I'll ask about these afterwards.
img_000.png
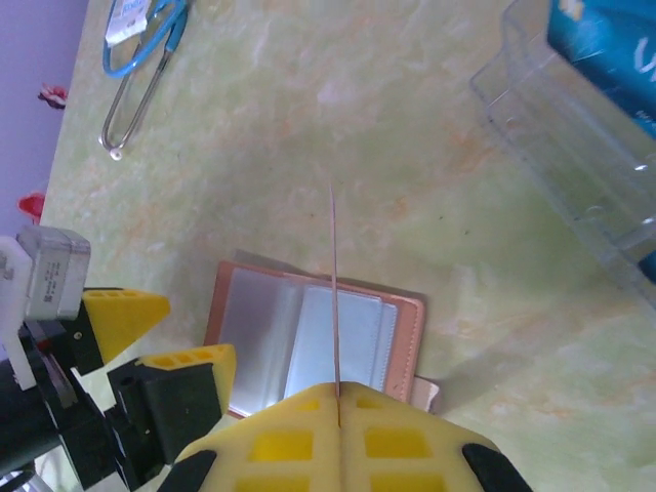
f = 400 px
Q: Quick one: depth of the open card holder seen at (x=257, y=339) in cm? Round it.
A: Its depth is about 29 centimeters.
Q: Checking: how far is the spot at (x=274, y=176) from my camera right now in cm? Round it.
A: Approximately 30 centimeters.
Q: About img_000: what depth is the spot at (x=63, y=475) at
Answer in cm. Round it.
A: That's 41 centimeters.
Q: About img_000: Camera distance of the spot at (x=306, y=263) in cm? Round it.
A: Estimated at 27 centimeters.
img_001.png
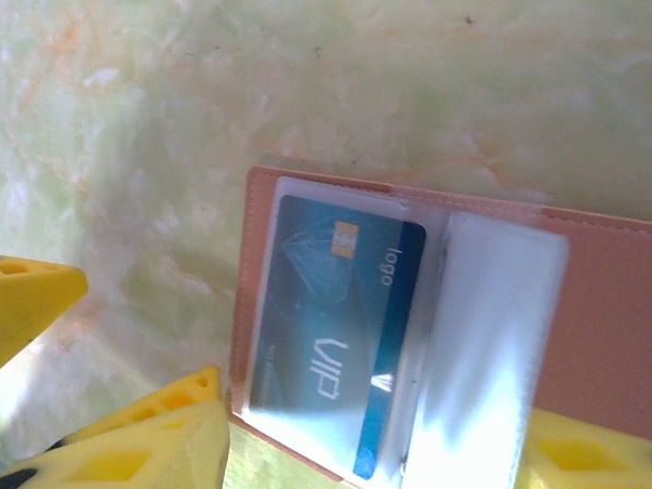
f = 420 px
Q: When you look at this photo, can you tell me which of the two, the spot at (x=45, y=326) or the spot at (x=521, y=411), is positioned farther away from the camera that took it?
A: The spot at (x=45, y=326) lies farther out.
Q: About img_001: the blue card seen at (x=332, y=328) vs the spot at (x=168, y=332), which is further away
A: The spot at (x=168, y=332) sits farther back.
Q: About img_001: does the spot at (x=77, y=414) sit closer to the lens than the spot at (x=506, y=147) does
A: No.
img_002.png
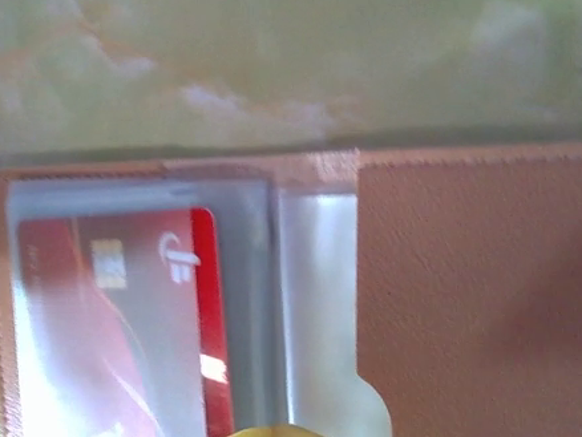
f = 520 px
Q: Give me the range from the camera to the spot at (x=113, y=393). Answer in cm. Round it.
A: I'd say 13 centimeters.
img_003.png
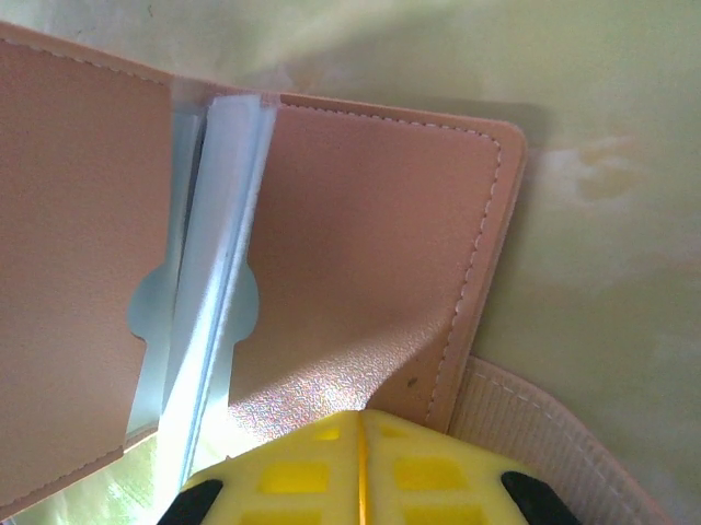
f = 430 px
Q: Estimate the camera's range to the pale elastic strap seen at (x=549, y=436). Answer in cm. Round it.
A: Roughly 7 centimeters.
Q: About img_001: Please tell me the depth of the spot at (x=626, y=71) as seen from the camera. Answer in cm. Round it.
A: It's roughly 10 centimeters from the lens.
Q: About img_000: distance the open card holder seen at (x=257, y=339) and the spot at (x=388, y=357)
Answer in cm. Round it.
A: It's about 11 centimeters.
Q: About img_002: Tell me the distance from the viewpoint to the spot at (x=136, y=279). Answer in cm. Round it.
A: Maybe 12 centimeters.
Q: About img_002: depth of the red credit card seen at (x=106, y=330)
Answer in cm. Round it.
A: About 13 centimeters.
